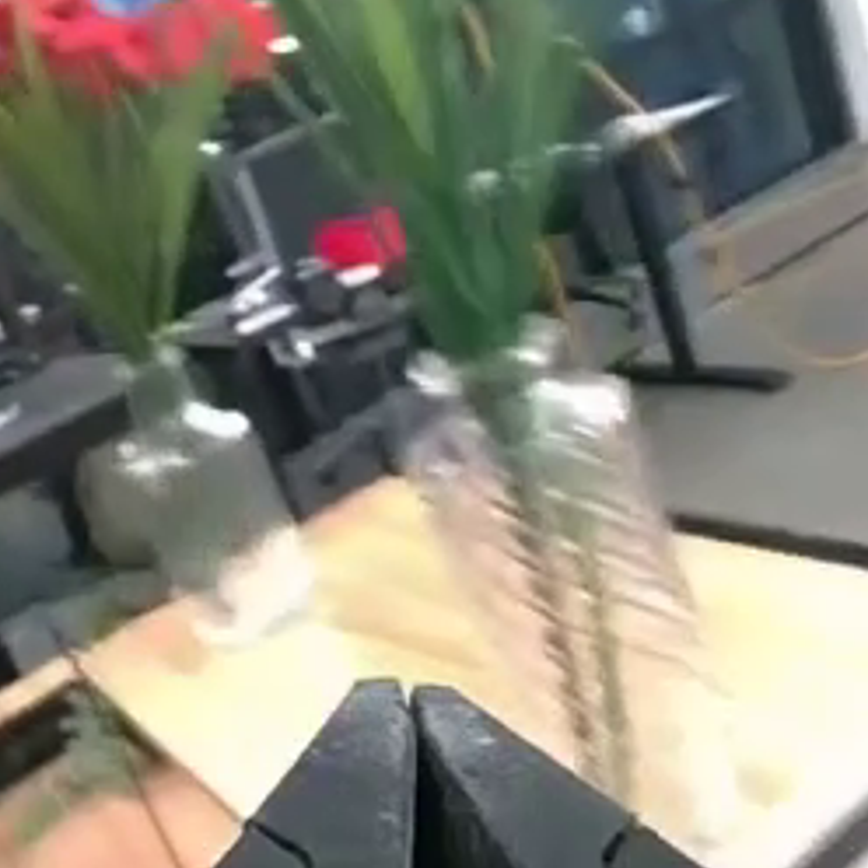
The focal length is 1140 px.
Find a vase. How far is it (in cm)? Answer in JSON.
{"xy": [204, 498], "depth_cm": 48.2}
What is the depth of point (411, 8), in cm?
23.3
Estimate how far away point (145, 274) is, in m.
0.460
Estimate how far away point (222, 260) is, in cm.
403.2
